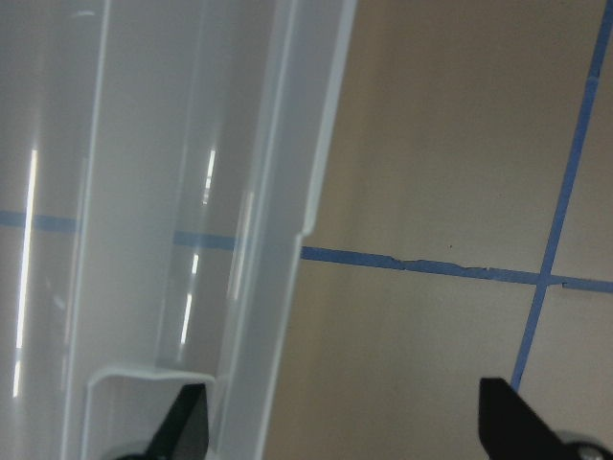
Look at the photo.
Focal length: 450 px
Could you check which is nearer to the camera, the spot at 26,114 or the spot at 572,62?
the spot at 26,114
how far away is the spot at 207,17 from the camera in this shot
288 mm
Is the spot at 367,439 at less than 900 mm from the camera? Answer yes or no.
yes
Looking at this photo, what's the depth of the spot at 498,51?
322 mm
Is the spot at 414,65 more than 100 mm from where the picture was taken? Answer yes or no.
yes
